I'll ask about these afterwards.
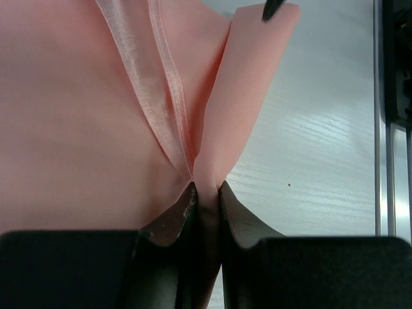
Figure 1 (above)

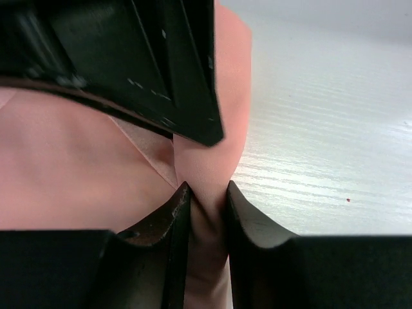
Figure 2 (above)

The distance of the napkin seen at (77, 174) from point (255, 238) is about 13 centimeters.
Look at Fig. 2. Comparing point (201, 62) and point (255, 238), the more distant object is point (201, 62).
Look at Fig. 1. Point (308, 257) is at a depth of 3 centimeters.
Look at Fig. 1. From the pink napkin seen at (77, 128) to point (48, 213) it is 5 centimeters.
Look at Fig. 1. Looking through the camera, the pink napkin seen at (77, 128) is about 14 centimeters away.
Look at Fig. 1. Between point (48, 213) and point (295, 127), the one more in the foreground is point (48, 213).
